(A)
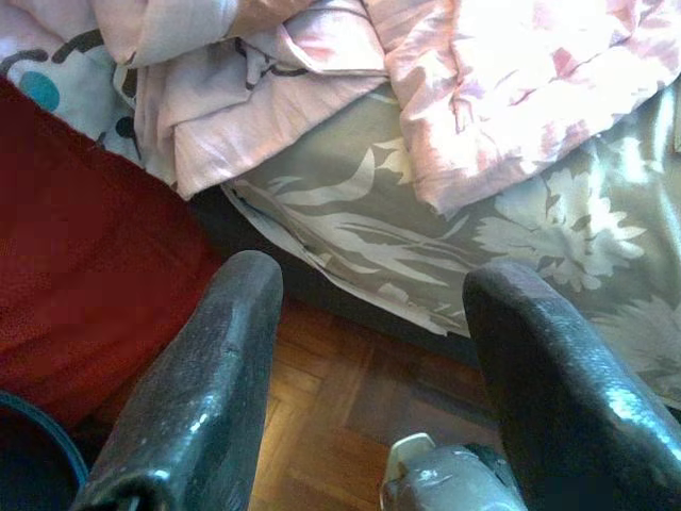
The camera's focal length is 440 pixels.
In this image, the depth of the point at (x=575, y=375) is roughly 60 millimeters.
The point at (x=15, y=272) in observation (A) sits 428 millimeters from the camera.
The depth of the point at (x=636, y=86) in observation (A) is 271 millimeters.
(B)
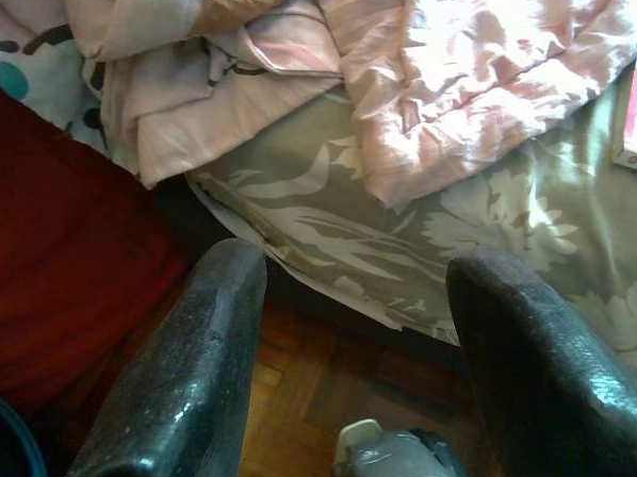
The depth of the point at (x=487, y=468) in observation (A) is 261 millimeters.
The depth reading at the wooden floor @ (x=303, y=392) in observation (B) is 666 millimeters.
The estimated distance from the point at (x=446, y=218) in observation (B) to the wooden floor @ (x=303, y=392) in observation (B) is 439 millimeters.
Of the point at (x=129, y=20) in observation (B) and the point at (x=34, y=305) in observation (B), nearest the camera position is the point at (x=129, y=20) in observation (B).
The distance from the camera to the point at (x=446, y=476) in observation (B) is 246 millimeters.
